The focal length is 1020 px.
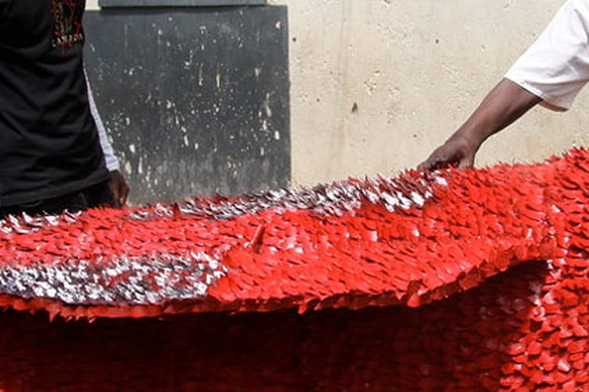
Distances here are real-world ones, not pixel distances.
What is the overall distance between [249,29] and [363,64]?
934 mm

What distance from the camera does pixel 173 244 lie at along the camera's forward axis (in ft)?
6.20

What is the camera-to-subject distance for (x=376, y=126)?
4517 mm

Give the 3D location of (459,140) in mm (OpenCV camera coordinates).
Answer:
(386, -130, 2361)

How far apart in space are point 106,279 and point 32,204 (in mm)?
975

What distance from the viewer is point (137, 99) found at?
6.20m

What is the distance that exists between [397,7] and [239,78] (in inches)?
50.4

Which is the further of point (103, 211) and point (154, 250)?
point (103, 211)

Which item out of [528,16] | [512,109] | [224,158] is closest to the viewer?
[512,109]

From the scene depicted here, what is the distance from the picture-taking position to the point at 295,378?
1.79 meters

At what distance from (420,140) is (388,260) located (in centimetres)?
267

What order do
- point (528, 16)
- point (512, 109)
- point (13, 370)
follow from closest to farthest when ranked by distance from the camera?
point (13, 370), point (512, 109), point (528, 16)

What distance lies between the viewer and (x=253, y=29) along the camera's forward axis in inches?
206

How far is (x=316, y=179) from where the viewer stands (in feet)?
16.2

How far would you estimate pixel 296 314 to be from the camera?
1.78 meters

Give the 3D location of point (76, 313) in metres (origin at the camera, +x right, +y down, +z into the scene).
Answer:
(-0.35, 0.19, 1.69)

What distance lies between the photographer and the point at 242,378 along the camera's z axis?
71.6 inches

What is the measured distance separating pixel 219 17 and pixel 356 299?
4.06 meters

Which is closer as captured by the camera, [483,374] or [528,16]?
[483,374]

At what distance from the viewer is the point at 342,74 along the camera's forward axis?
4.69 m

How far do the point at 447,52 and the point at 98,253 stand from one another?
2.50 m

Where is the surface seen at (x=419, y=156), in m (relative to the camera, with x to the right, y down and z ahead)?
(0.53, -0.17, 4.29)
